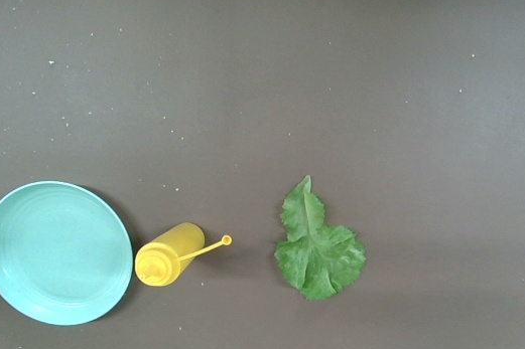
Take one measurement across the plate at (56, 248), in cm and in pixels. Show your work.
Actual span: about 19.7 cm
Edge pixels: (57, 181), (57, 324)
Span in pixels = 324 - 181 = 143 px
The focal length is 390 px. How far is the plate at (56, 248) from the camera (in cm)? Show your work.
Depth = focal length * actual span / span in pixels = 390 * 19.7 / 143 = 53.7 cm
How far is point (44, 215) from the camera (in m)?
0.525
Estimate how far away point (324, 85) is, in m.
0.507
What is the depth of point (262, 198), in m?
0.533
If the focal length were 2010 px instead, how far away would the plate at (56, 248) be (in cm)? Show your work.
Depth = focal length * actual span / span in pixels = 2010 * 19.7 / 143 = 276.9 cm
